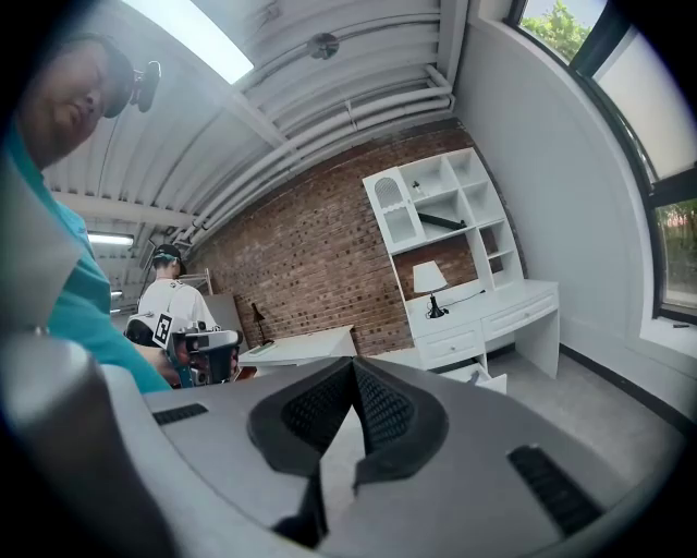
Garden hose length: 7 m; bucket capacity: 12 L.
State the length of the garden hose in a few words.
7 m
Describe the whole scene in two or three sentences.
A fisheye view looks past a grey gripper with black textured fingers into a room with a brick wall, a white ceiling with pipes, and windows on the right. White furniture stands along the brick wall, including a desk with shelves and a lamp. On the left, a person in a teal top is close to the camera, and another in a white top and dark cap is farther back.
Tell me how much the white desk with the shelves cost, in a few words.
Can't tell from the photo.
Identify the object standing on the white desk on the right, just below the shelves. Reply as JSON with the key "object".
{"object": "table lamp"}
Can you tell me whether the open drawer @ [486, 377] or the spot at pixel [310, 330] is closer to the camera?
The open drawer @ [486, 377]
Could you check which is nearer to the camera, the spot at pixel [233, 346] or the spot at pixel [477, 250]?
The spot at pixel [233, 346]
